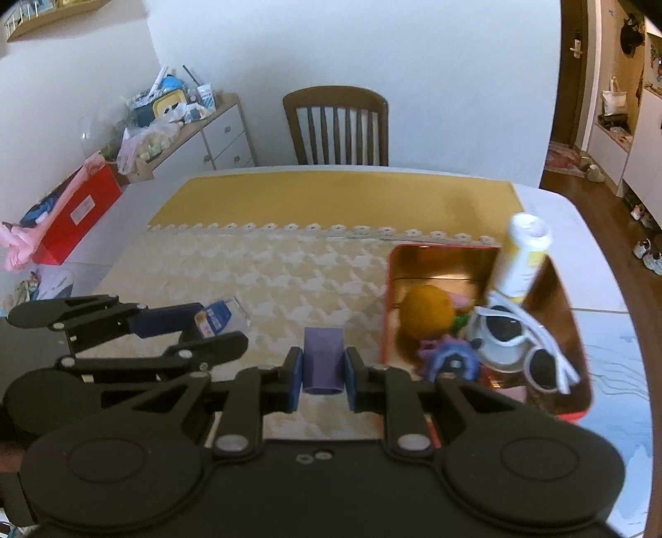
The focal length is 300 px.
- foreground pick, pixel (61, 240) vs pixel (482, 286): pixel (482, 286)
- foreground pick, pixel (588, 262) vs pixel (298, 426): pixel (298, 426)
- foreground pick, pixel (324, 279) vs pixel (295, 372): pixel (295, 372)
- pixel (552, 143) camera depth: 81.0 inches
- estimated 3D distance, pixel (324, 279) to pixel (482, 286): 7.5 inches
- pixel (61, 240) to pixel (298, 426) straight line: 27.0 inches
